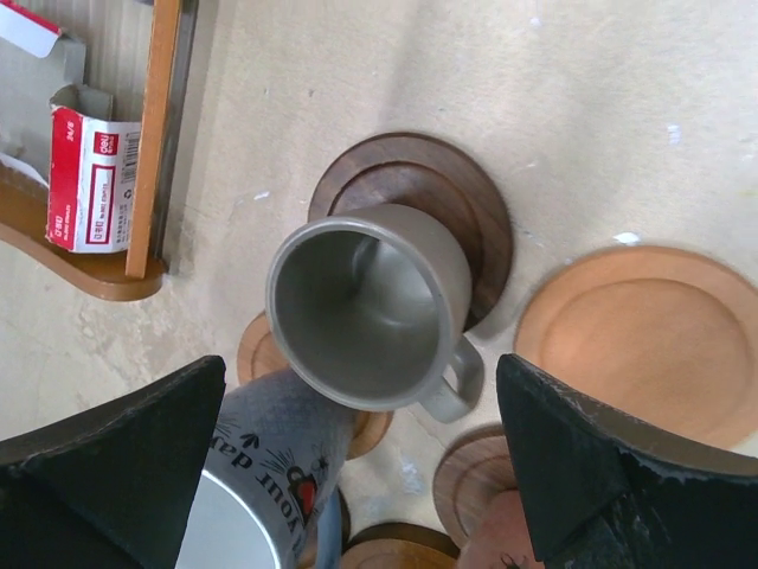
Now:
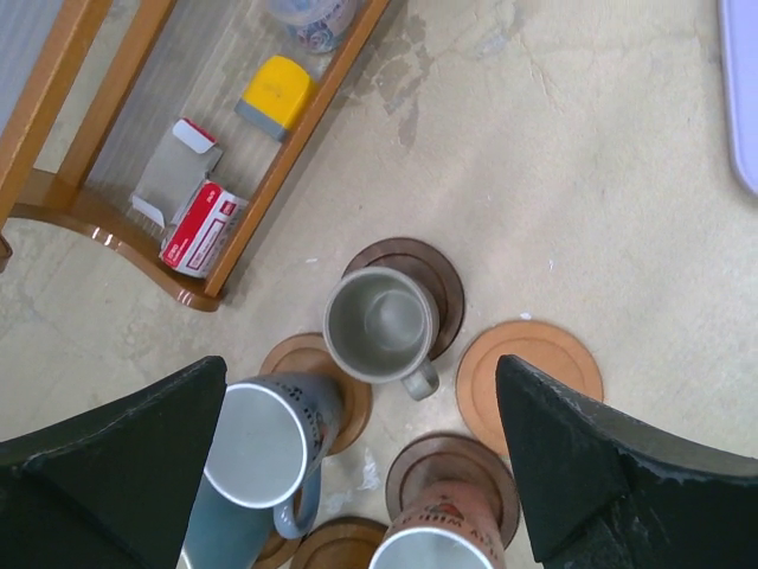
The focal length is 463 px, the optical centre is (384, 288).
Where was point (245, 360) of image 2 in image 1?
[219, 344]
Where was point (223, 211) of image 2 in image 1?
[100, 151]
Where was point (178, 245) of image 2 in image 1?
[61, 217]
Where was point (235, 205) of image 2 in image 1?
[116, 136]
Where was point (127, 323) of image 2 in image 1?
[76, 311]
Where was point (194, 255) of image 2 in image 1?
[90, 225]
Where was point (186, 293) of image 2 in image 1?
[102, 283]
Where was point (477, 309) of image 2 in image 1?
[537, 238]
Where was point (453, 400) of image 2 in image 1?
hidden
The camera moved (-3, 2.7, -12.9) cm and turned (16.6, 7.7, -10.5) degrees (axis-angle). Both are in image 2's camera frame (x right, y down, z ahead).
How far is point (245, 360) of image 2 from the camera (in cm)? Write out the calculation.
In image 1: (219, 344)
Lens distortion: small
Corrected for the turn = (219, 344) rotated by (-16.6, -7.7, 10.5) degrees = (107, 454)
Disparity in x = 107 - 245 = -138 px
Pixels from centre = 107 - 384 = -277 px
Depth = (focal length * move right - pixels from centre * move ahead) / disparity = (463 * (-3) - (-277) * (-12.9)) / (-138) = (-1389 - 3573.3) / (-138) = -4962.3 / (-138) = 36.0 cm
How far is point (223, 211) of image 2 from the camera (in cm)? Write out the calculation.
In image 1: (100, 151)
Lens distortion: small
Corrected for the turn = (100, 151) rotated by (-16.6, -7.7, 10.5) degrees = (47, 226)
Disparity in x = 47 - 223 = -176 px
Pixels from centre = 47 - 384 = -337 px
Depth = (focal length * move right - pixels from centre * move ahead) / disparity = (463 * (-3) - (-337) * (-12.9)) / (-176) = (-1389 - 4347.3) / (-176) = -5736.3 / (-176) = 32.6 cm
